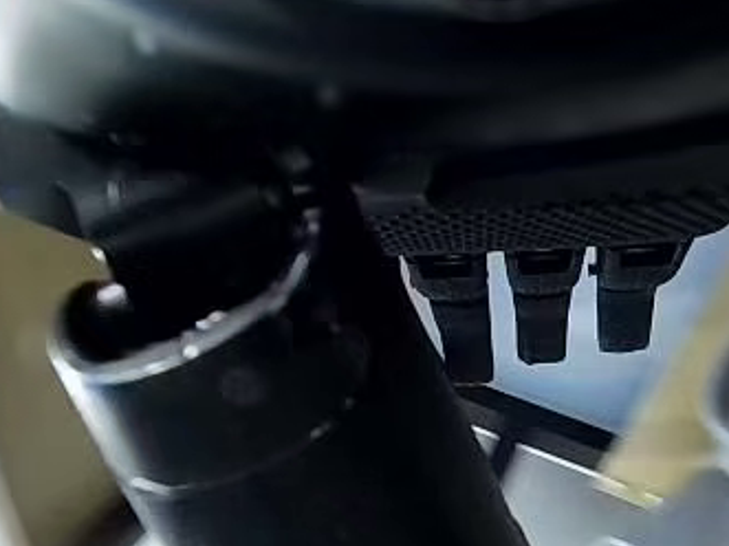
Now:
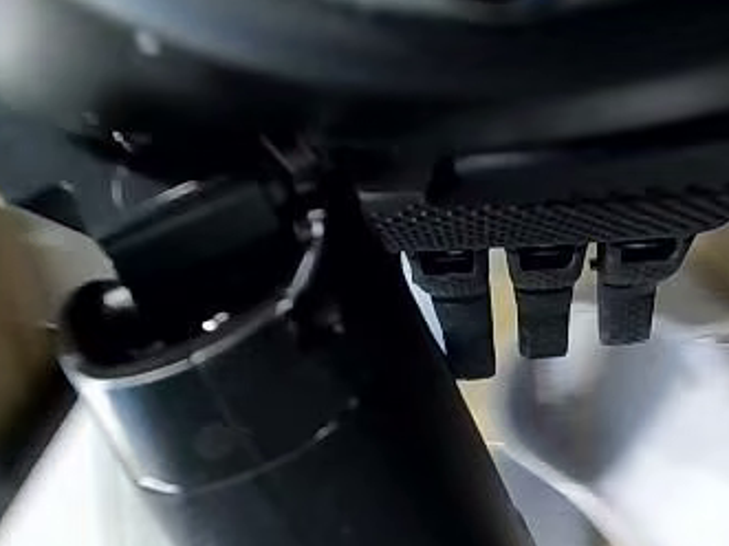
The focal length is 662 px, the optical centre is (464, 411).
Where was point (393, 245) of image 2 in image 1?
on the gripper
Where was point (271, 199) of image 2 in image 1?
on the gripper
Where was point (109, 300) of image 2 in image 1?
on the gripper
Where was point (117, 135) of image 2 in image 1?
on the gripper
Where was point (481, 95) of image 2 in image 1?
on the gripper
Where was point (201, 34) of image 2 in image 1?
on the gripper
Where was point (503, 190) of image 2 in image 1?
on the gripper
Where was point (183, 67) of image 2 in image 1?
on the gripper
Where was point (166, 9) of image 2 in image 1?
on the gripper
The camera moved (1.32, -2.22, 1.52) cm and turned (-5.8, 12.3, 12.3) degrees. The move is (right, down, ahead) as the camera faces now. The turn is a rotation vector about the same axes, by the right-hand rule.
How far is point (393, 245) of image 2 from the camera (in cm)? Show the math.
Same point in image 1: it moves with the camera, so can't triangulate
Depth ~ 7.7 cm
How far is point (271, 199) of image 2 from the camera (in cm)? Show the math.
Same point in image 1: it moves with the camera, so can't triangulate
Depth ~ 5.2 cm
